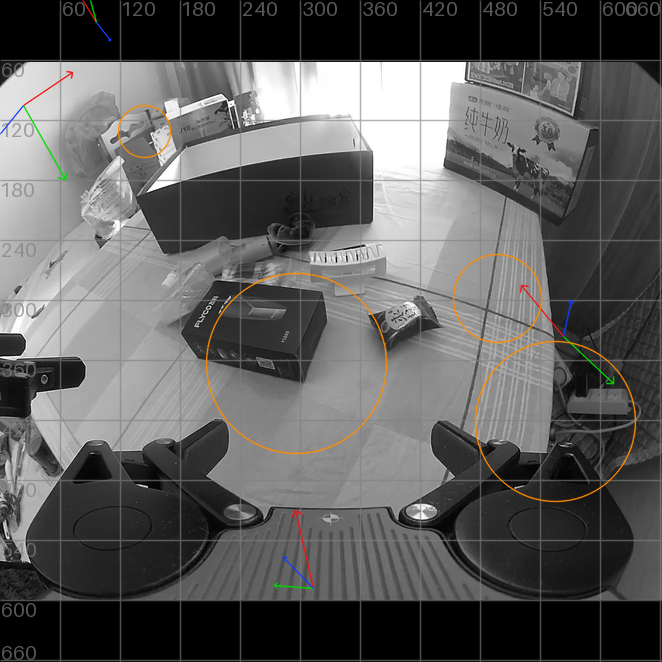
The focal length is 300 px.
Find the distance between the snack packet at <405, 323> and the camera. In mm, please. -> 289
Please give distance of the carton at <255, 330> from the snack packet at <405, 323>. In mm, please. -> 141
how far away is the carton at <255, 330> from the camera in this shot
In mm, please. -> 274
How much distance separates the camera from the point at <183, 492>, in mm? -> 65
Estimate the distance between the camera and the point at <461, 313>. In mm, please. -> 325
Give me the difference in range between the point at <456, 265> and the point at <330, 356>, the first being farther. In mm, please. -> 61
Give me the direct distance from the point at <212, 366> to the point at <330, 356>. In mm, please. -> 125
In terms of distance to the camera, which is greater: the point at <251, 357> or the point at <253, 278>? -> point at <253, 278>
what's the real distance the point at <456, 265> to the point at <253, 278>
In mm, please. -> 257
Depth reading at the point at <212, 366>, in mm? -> 309
